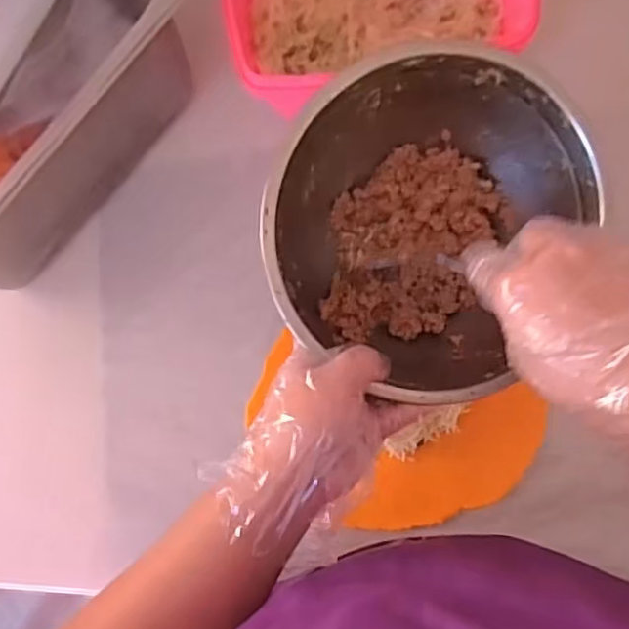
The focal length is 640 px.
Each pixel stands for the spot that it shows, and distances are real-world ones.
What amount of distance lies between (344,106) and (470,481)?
0.987 feet

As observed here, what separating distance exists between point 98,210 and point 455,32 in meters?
0.330

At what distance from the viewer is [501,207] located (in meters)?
0.452

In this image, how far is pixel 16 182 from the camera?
448 mm

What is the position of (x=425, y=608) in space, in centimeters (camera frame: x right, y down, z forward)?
(4.2, 11.5, 23.8)

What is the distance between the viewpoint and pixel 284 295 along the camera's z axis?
37.2 cm

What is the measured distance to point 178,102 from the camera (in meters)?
0.594

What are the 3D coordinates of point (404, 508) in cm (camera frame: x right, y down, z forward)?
(7.3, 16.3, 51.4)

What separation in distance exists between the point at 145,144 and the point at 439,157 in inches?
10.85

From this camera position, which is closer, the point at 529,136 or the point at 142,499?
the point at 529,136

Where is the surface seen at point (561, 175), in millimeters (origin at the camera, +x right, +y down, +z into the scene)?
(147, -79, 411)

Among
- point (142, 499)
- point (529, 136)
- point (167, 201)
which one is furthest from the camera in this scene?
point (167, 201)

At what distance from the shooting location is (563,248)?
11.74 inches

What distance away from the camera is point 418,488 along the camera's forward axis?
0.517 metres

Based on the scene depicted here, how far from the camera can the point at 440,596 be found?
0.821 ft

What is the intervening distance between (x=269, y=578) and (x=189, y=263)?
32.7 cm

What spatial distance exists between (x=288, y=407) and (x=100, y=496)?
0.934ft

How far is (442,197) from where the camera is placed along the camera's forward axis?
17.35 inches

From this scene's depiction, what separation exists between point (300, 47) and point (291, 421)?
1.099ft

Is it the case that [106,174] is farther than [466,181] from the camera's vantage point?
Yes

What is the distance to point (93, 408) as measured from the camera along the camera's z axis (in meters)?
0.561

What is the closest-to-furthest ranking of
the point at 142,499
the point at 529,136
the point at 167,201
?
the point at 529,136 < the point at 142,499 < the point at 167,201
